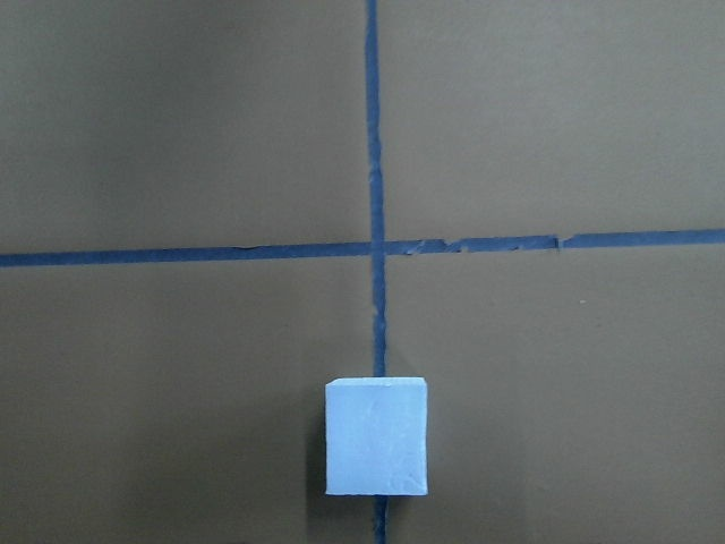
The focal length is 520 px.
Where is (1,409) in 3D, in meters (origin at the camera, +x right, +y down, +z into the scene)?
(-0.263, 0.101, 0.378)

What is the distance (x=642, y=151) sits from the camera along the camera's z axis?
1.206 feet

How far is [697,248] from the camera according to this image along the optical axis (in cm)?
35.7

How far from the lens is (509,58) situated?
383mm

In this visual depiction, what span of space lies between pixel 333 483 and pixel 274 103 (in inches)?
10.53

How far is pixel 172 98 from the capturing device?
0.398m

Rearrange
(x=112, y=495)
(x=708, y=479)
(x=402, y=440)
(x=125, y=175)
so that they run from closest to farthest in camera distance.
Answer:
(x=402, y=440)
(x=708, y=479)
(x=112, y=495)
(x=125, y=175)

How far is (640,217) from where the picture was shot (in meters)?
0.362

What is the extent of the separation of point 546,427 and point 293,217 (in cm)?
22.7

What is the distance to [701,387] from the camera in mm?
345

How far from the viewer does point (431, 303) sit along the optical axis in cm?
36.6

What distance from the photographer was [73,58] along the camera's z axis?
408 mm

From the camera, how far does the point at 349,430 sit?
0.300m

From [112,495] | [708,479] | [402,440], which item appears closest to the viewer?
[402,440]

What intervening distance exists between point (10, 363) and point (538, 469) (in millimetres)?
382

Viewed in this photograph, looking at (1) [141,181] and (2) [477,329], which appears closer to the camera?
(2) [477,329]

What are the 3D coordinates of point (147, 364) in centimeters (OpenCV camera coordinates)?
(-15.5, 6.7, 37.5)

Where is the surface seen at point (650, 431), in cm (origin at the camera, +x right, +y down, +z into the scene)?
(18.9, 10.6, 34.4)

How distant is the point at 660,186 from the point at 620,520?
226 mm

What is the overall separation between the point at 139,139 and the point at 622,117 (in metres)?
0.354

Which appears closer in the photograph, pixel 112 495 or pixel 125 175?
pixel 112 495

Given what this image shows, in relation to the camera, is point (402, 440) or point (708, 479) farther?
point (708, 479)

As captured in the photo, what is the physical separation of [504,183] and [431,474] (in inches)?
8.17
